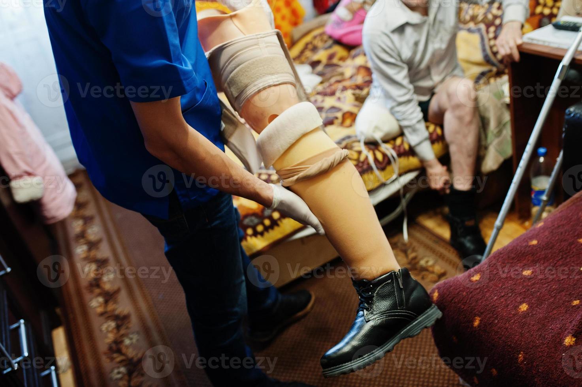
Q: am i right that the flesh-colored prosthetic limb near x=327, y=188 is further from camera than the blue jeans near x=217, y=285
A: no
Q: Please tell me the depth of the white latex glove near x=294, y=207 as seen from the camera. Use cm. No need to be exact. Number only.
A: 131
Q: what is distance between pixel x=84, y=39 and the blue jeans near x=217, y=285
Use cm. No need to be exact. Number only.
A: 67
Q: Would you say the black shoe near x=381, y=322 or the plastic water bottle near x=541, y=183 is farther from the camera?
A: plastic water bottle
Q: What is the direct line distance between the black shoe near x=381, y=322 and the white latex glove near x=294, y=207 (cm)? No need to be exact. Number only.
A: 31
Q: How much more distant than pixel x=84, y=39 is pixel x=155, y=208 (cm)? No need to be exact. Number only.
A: 21
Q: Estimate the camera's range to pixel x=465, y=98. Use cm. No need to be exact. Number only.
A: 215
